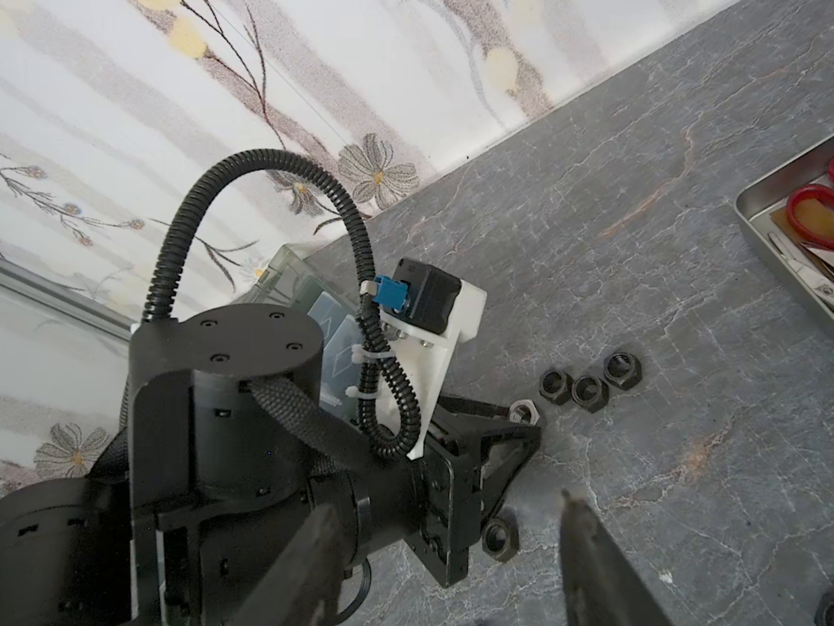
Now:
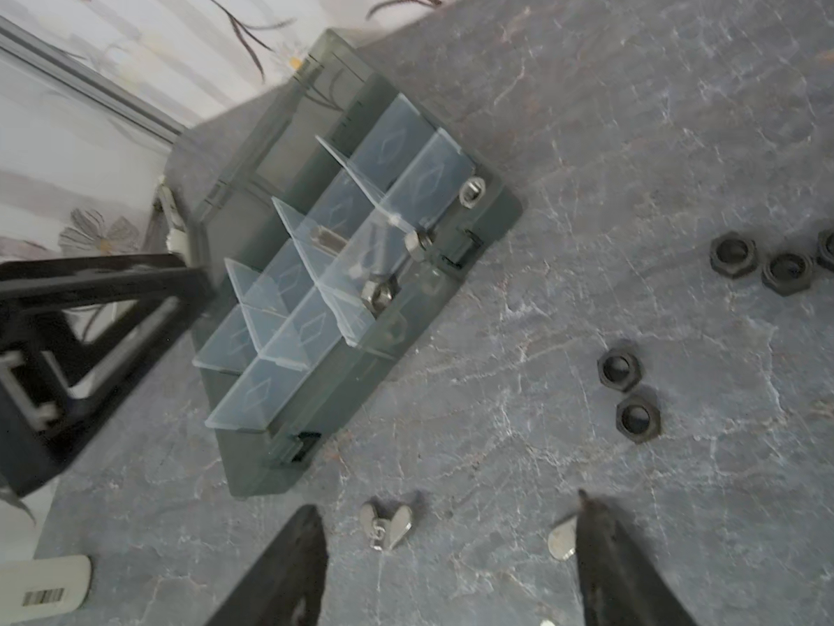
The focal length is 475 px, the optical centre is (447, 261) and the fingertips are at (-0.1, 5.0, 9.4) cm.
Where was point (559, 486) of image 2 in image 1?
[447, 620]
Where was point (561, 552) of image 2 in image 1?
out of view
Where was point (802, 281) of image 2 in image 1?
[599, 399]
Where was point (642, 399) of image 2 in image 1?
[503, 520]
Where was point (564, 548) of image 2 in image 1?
out of view
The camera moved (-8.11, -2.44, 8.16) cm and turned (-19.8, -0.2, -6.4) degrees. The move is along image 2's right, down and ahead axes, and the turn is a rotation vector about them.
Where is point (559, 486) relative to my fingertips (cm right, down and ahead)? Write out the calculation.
In image 1: (447, 620)
Lens distortion: small
With the camera's turn undone = (447, 620) rotated by (19.8, 0.2, 6.4) degrees = (423, 407)
Disparity in x = 423 - 559 = -136 px
Pixels from centre = 423 - 447 = -24 px
Depth = (focal length · move right - pixels from centre · move ahead) / disparity = (475 · (-8.11) - (-24) · 8.16) / (-136) = (-3852.25 - (-195.84)) / (-136) = -3656.41 / (-136) = 26.9 cm
Right of the camera ≈ 6.3 cm
Down from the camera ≈ 11.9 cm
From the fingertips = (right, down, depth) - fingertips = (6.3, 11.9, 26.9) - (-0.1, 5.0, 9.4) = (6.4, 6.9, 17.5) cm
Between the fingers? no
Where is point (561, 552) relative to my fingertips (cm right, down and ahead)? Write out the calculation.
In image 1: out of view, so can't triangulate
Depth ≈ 25.6 cm
Right of the camera ≈ 6.2 cm
Down from the camera ≈ 14.7 cm
From the fingertips = (right, down, depth) - fingertips = (6.2, 14.7, 25.6) - (-0.1, 5.0, 9.4) = (6.3, 9.7, 16.2) cm
Between the fingers? no
